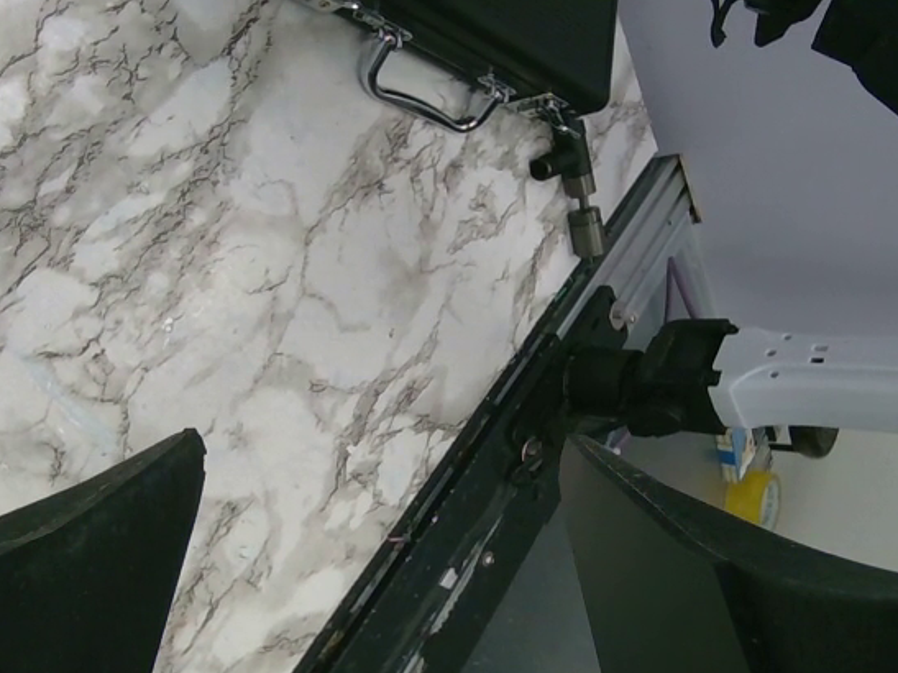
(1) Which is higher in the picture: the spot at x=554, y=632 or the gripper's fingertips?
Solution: The gripper's fingertips.
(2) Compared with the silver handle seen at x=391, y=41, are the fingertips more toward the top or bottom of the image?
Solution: Bottom.
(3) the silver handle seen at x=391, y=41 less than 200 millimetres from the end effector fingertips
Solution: No.
